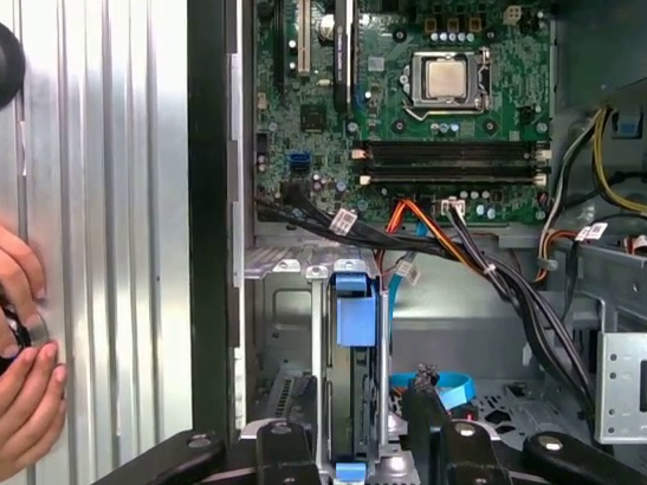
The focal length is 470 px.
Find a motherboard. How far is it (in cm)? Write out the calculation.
Position in the image: (402, 52)
Edges: (256, 74), (549, 74)
Span in the image = 549 − 256 = 293 px
Real span ≈ 24.3 cm
Distance from the camera = focal length × real span ÷ span in the image = 470 × 24.3 ÷ 293 = 39.0 cm
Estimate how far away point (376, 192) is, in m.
0.389
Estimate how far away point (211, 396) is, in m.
0.240
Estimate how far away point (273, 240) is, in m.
0.397
